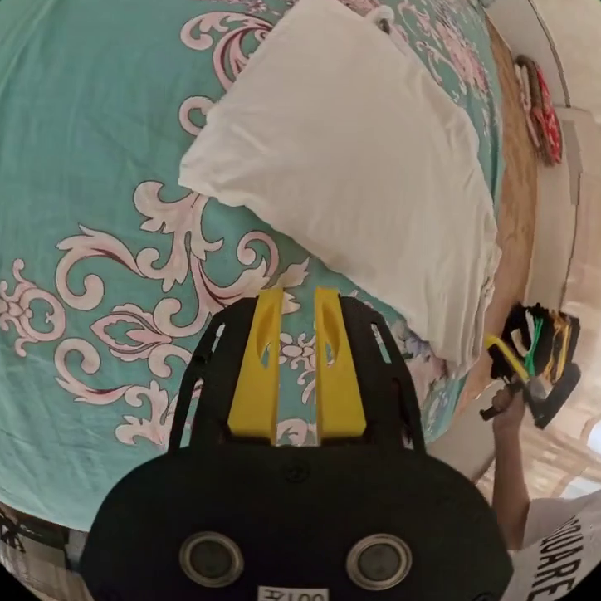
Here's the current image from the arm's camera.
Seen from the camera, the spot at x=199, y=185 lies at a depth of 4.6 in.
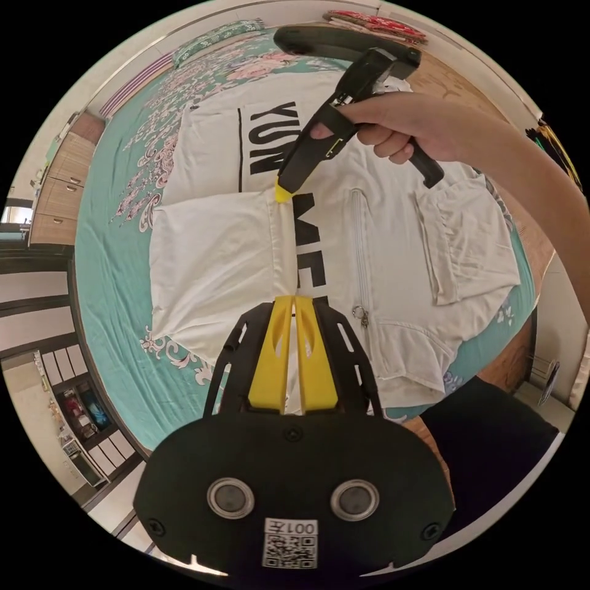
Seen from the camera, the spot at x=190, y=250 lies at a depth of 8.0 in.
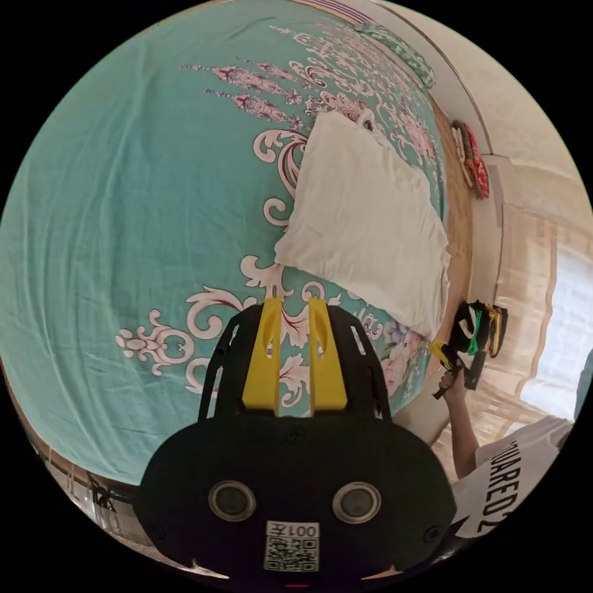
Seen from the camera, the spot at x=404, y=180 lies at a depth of 9.4 in.
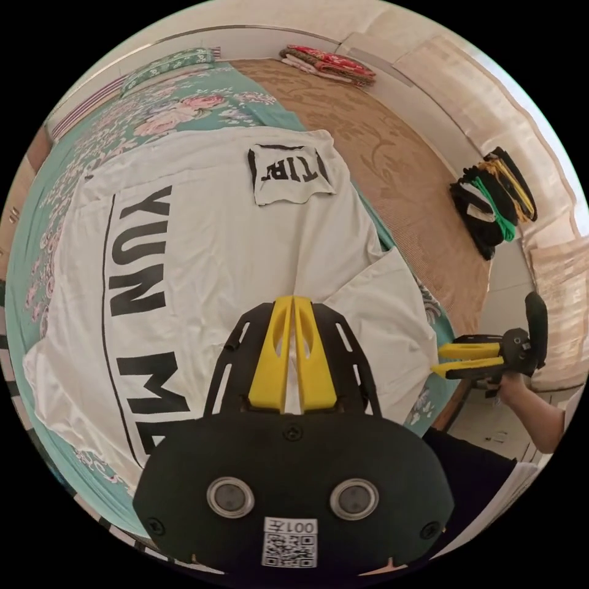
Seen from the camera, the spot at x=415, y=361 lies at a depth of 10.0 in.
